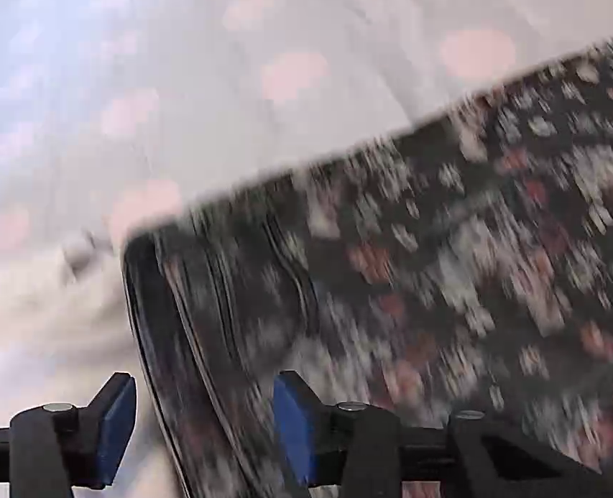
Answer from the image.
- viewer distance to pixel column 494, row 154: 15.2 in
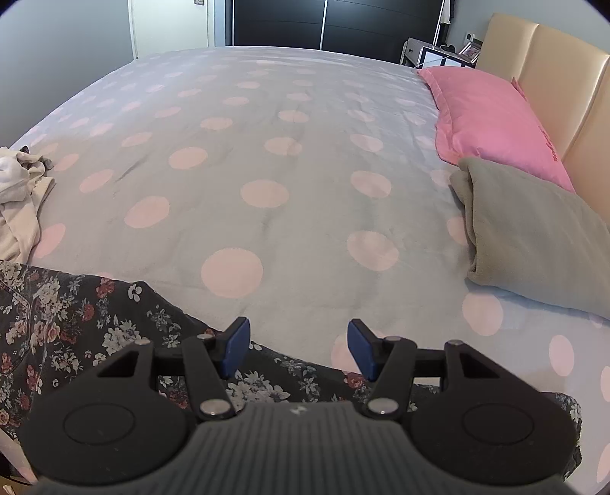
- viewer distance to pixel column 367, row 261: 14.1 in
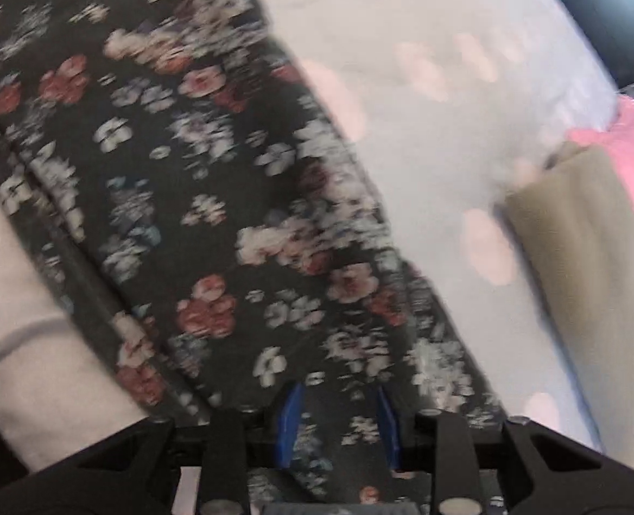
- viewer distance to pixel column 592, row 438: 13.0 in
